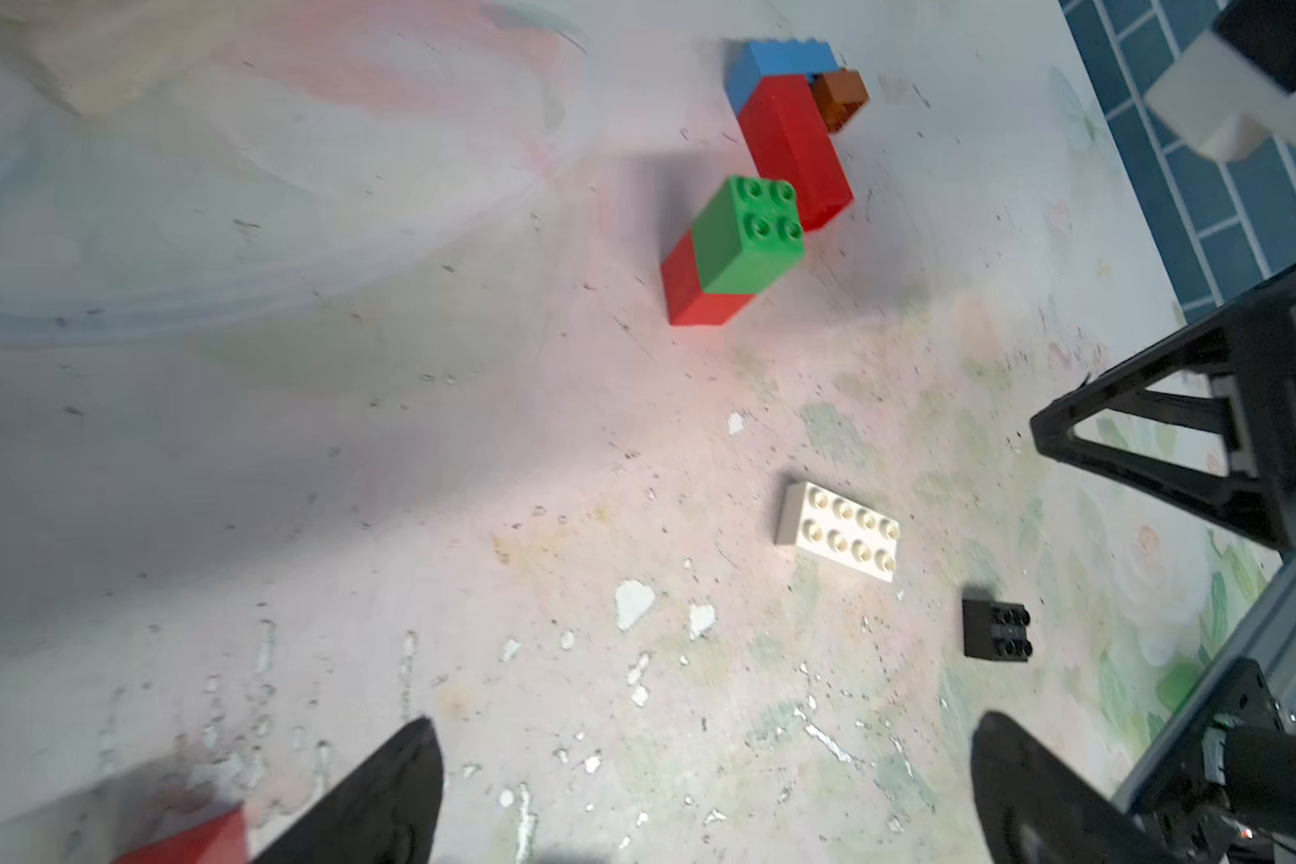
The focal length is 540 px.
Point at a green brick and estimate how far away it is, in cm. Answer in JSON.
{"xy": [747, 233], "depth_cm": 22.6}
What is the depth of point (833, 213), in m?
0.315
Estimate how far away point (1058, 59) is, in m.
0.536
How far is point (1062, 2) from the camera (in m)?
0.611
